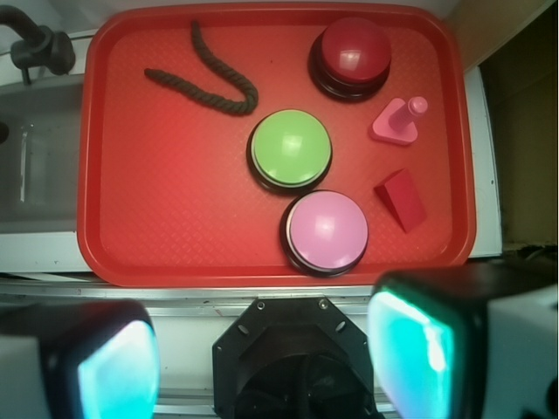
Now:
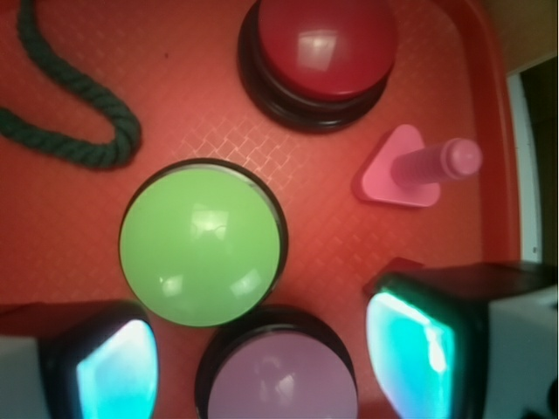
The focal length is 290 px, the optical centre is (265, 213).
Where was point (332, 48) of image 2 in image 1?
[358, 58]
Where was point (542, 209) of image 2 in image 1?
[496, 156]
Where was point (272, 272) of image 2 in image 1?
[325, 160]
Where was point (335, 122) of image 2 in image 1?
[359, 95]
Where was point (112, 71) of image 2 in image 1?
[243, 68]
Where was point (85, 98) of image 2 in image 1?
[231, 79]
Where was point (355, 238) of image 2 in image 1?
[369, 159]
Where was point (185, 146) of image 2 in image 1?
[279, 106]
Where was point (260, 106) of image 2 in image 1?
[319, 87]
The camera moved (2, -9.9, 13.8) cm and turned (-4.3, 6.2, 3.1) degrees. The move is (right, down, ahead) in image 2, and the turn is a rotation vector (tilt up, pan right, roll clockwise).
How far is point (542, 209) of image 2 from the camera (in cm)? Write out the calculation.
Same point in image 1: (496, 156)
Lens distortion: too large to triangulate
Estimated depth: about 19.1 cm
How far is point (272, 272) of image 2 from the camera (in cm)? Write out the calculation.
Same point in image 1: (325, 160)
Lens distortion: small
Without the rotation = (325, 160) rotated by (4.3, -6.2, -3.1) degrees = (290, 136)
Parallax in y = 136 - 272 = -136 px
Pixels from centre = 136 - 213 = -77 px
Depth = (focal length * move down - pixels from centre * move ahead) / parallax = (290 * (-9.9) - (-77) * 13.8) / (-136) = (-2871 - (-1062.6)) / (-136) = -1808.4 / (-136) = 13.3 cm
